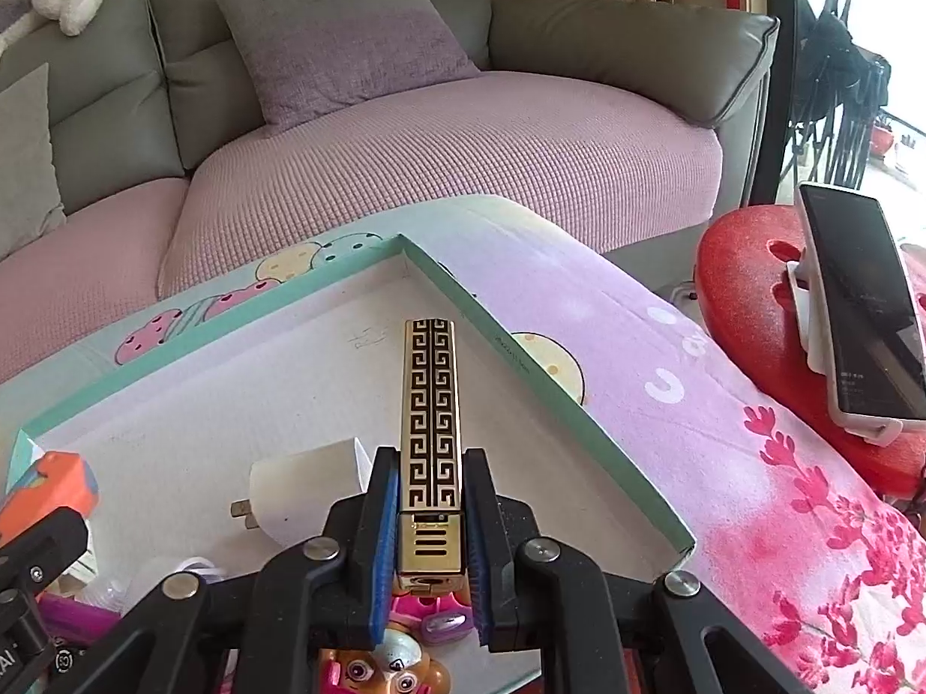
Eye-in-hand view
Q1. Do you know how wide the slim gold-and-black patterned bar is?
A1. 1.5 centimetres

Q2. Estimate, in the real 3D scene, the distance from the stand located at (817, 351) to the red stool located at (762, 291).
A) 8.3 centimetres B) 5.1 centimetres
A2. A

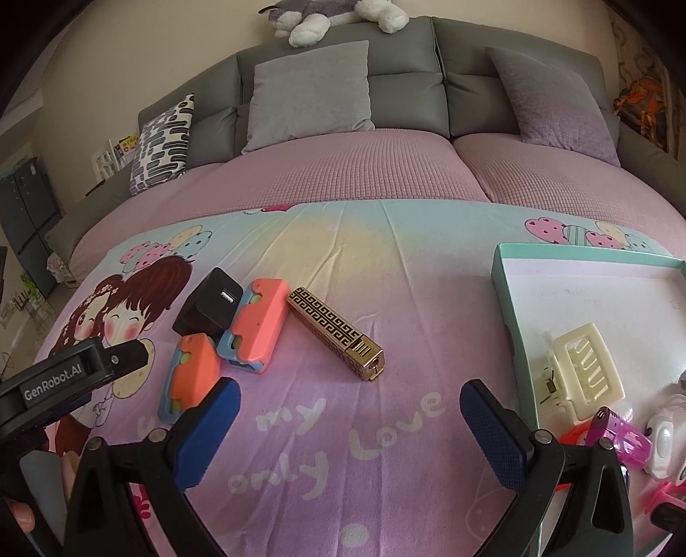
Q3. Do you know how wide the gold patterned case is?
A) 1.9 centimetres B) 3.1 centimetres
A3. A

Q4. Estimate, in the real 3D scene, the distance from the cartoon blanket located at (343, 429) to the teal-rimmed box located at (502, 274).
A) 27.9 centimetres B) 13.5 centimetres
A4. B

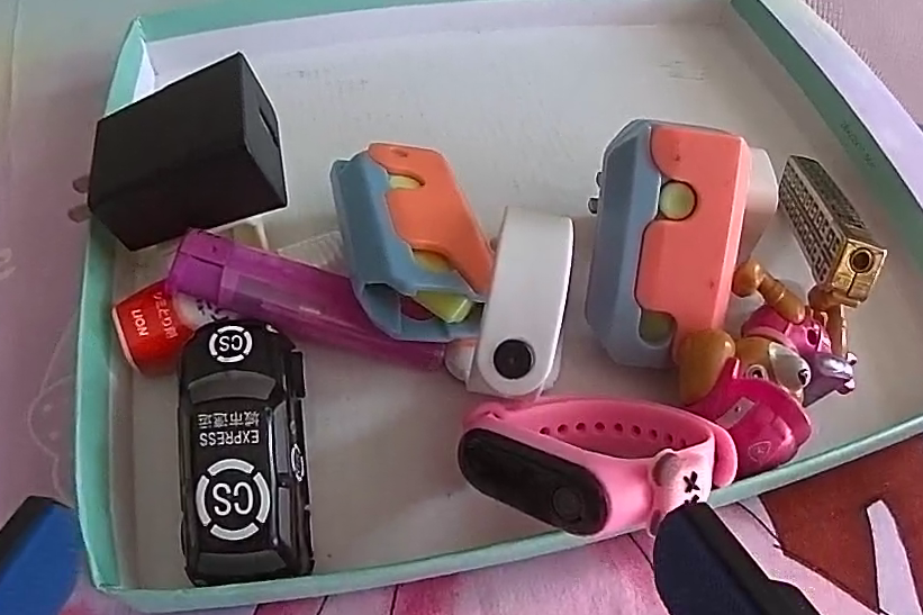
Q5. Estimate, in the real 3D scene, the distance from the purple tube located at (281, 285) to the black toy car located at (242, 464).
A) 5.3 centimetres B) 2.1 centimetres C) 3.3 centimetres
A5. A

